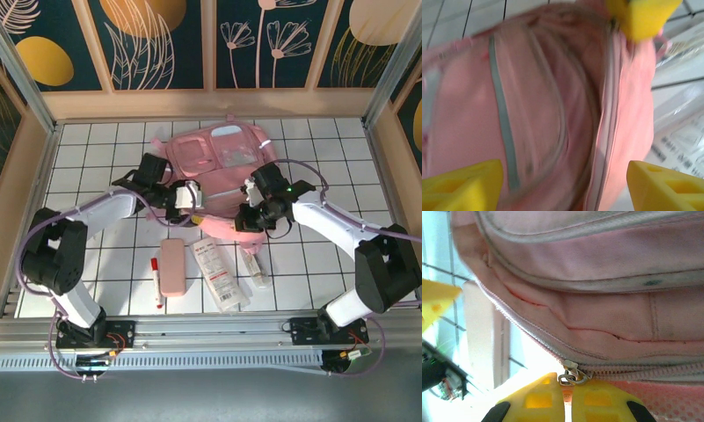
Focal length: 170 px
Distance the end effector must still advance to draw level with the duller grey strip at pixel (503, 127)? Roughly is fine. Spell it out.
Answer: Seventy-eight millimetres
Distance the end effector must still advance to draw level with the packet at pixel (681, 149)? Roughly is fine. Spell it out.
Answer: Sixty-one millimetres
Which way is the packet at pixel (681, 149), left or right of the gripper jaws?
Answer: Right
